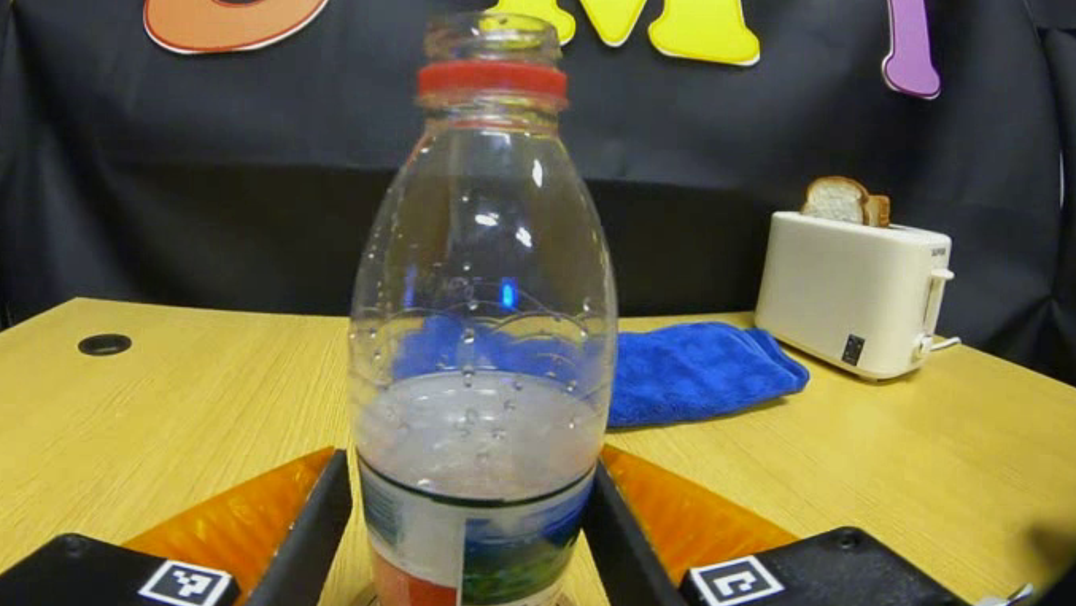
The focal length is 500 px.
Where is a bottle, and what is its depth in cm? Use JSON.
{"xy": [482, 334], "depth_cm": 9.3}
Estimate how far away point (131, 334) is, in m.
0.391
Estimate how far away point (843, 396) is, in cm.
31.6
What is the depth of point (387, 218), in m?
0.104
